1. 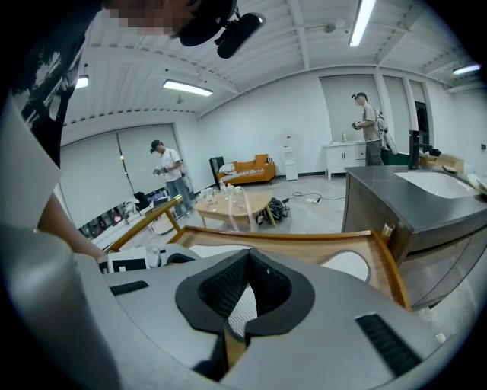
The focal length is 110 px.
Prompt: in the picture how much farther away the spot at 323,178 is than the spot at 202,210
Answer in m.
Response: Depth-wise, the spot at 323,178 exceeds the spot at 202,210 by 1.22 meters.

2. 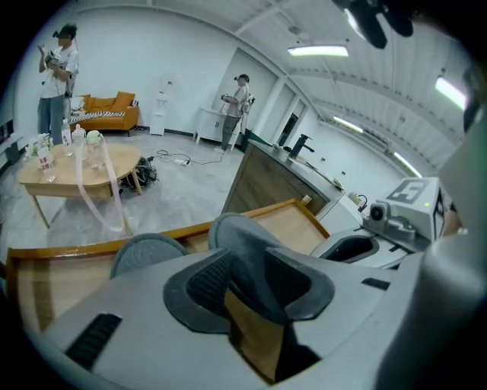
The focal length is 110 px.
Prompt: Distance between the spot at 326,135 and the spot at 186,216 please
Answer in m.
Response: The distance of the spot at 326,135 from the spot at 186,216 is about 5.87 meters.

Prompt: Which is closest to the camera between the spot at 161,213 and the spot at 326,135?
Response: Looking at the spot at 161,213 and the spot at 326,135, the camera sits closer to the spot at 161,213.

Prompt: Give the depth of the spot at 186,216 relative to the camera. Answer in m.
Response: Along the camera's viewing axis, the spot at 186,216 is 0.90 meters out.

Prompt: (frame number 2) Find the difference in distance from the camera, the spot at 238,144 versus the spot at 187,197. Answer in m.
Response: With the spot at 187,197 set to zero depth, the spot at 238,144 sits at 2.21 meters.

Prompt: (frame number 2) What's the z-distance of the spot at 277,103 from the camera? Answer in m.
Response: From where the picture was taken, the spot at 277,103 is about 3.10 meters away.

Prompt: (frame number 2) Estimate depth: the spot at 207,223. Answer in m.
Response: In camera coordinates, the spot at 207,223 has a depth of 0.16 meters.

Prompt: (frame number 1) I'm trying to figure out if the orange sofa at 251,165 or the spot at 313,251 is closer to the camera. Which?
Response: Between the orange sofa at 251,165 and the spot at 313,251, the lens is nearest to the spot at 313,251.

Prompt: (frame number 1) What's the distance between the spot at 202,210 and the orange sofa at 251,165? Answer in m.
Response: Going straight from the spot at 202,210 to the orange sofa at 251,165 covers 2.38 meters.

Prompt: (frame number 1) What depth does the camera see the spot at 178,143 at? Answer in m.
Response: The distance from the camera to the spot at 178,143 is 3.13 meters.

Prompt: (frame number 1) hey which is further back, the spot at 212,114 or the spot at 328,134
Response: As for the spot at 212,114 and the spot at 328,134, the farther away is the spot at 212,114.

